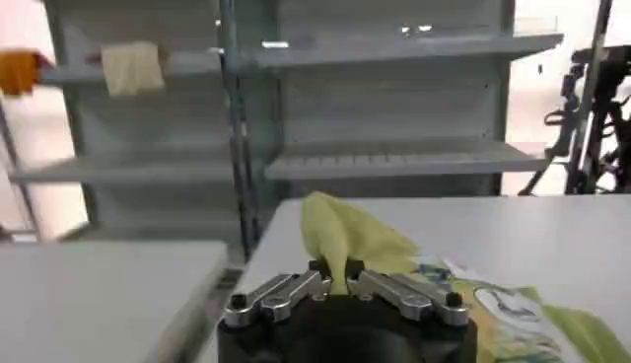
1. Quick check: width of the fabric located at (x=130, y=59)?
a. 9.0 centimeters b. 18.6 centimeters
b. 18.6 centimeters
